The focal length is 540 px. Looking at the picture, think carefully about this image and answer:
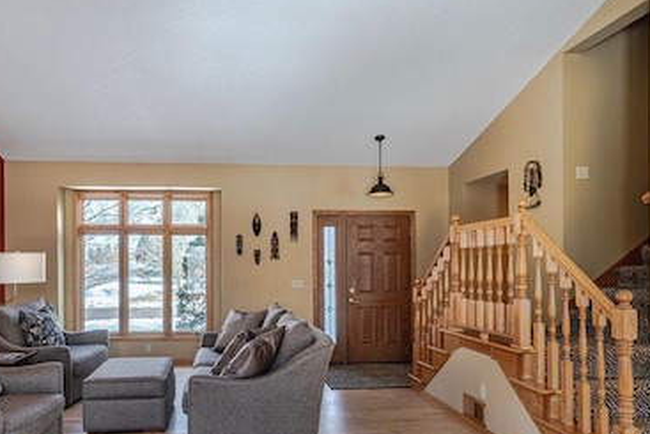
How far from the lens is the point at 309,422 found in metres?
3.67

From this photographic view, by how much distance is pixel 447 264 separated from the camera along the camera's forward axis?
5.09 meters

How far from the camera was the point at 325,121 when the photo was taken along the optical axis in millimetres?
6188

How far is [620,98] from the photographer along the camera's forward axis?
537 cm

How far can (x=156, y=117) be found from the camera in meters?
5.84

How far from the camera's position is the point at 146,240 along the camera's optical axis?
23.5 ft

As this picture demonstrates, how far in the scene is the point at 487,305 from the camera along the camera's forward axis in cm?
421

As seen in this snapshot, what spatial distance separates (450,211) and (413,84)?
7.88ft

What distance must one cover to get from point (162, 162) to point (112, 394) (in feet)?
11.5

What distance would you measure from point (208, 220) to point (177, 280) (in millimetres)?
920

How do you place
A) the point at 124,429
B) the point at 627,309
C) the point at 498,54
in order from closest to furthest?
the point at 627,309 < the point at 124,429 < the point at 498,54

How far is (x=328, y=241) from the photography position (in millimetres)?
7296

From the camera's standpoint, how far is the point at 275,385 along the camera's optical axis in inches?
143

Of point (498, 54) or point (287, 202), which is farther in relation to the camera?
point (287, 202)

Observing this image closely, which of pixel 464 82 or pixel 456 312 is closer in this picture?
pixel 456 312

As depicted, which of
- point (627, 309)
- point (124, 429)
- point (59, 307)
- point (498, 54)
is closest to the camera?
point (627, 309)

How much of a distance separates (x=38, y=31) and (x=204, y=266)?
144 inches

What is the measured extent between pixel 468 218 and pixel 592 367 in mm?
3453

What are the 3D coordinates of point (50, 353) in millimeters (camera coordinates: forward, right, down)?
(4830, -2600, 1292)

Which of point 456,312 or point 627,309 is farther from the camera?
point 456,312

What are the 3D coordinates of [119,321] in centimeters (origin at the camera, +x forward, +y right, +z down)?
(697, -278, 141)

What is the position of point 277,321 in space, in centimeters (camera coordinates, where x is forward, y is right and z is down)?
(484, -45, 97)

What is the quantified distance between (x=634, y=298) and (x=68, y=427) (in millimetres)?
4944
